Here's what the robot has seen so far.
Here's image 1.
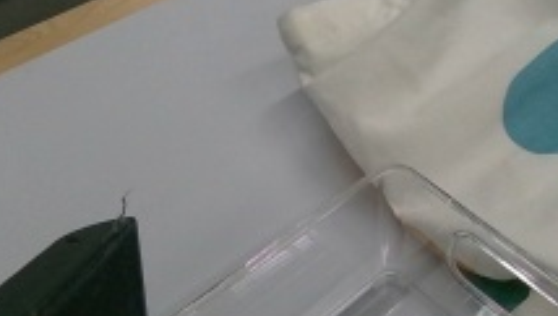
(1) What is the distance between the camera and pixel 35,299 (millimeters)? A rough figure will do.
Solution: About 71 millimetres.
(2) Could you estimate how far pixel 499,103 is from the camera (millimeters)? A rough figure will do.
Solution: About 276 millimetres.
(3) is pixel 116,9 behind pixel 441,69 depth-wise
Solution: Yes.
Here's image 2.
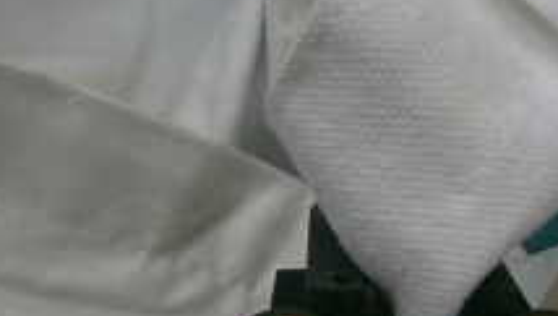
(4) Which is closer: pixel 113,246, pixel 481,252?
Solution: Pixel 481,252.
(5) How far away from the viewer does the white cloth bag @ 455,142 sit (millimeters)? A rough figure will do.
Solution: About 76 millimetres.
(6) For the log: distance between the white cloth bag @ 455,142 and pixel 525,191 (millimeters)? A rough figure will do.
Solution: About 12 millimetres.
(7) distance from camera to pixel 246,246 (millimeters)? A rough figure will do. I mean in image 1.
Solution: About 295 millimetres.
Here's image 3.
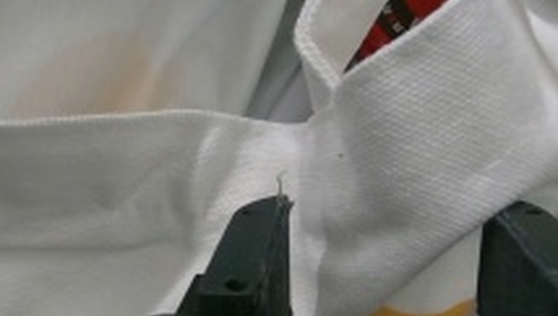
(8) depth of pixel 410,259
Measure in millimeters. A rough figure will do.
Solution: About 99 millimetres.
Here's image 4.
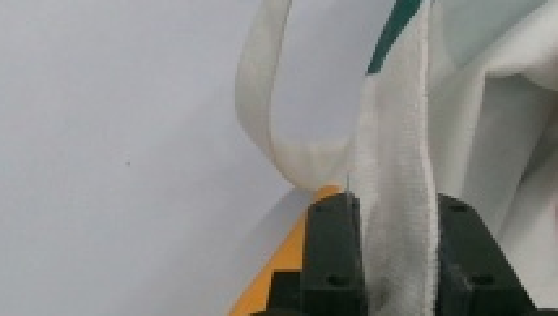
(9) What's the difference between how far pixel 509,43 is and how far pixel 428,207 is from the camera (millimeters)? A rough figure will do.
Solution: About 89 millimetres.
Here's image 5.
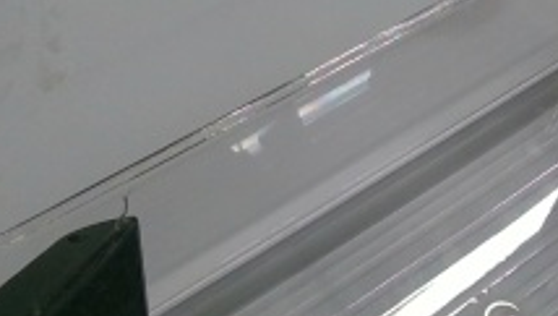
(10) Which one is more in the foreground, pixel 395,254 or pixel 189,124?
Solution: Pixel 395,254.
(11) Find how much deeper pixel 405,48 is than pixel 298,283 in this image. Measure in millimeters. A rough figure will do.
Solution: About 58 millimetres.
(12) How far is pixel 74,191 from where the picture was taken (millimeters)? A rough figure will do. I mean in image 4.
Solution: About 260 millimetres.
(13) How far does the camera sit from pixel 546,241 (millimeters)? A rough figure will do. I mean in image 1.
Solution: About 216 millimetres.
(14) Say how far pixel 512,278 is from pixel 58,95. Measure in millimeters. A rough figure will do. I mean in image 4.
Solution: About 272 millimetres.
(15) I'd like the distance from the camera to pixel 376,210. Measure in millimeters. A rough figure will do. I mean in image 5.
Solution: About 215 millimetres.
